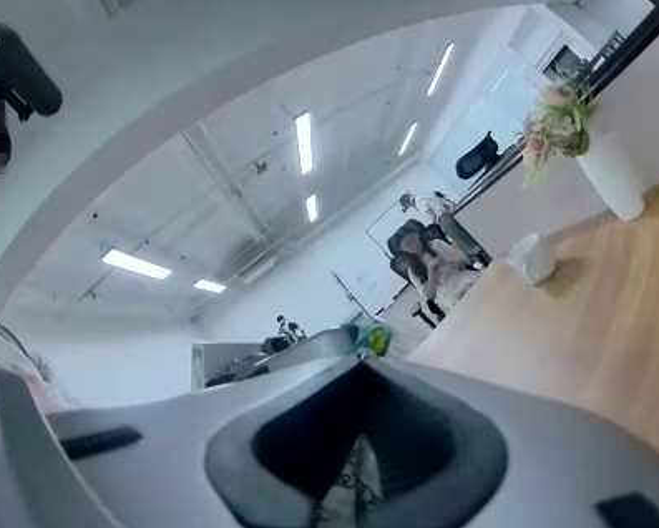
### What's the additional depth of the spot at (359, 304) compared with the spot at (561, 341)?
4.89 m

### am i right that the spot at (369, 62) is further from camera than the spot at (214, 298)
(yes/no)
no

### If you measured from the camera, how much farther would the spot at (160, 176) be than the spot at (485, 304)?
1.96 m

